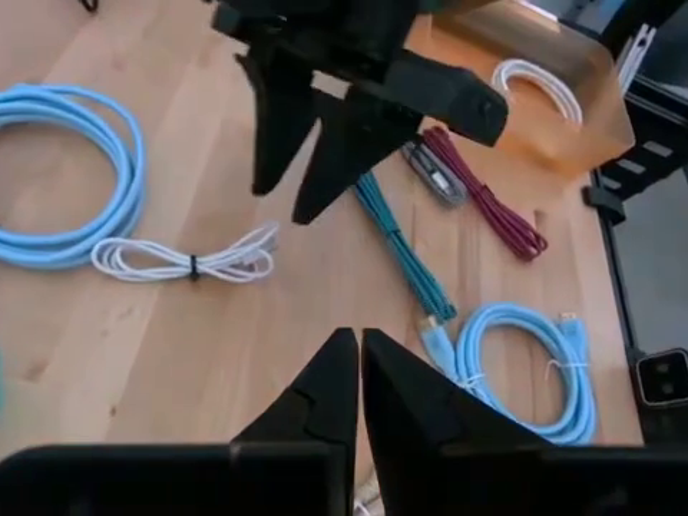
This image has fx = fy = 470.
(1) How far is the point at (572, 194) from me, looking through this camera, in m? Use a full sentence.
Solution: The point at (572, 194) appears at a camera distance of 0.552m.
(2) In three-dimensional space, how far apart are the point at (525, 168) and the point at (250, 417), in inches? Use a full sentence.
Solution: The direct distance between the point at (525, 168) and the point at (250, 417) works out to 16.3in.
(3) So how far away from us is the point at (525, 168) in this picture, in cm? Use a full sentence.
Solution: From the viewpoint of this photo, the point at (525, 168) is 54.0cm away.
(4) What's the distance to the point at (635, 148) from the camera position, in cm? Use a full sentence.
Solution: Along the camera's viewing axis, the point at (635, 148) is 73.5cm out.
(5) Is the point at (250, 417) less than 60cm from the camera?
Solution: yes
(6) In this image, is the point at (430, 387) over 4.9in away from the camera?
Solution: no
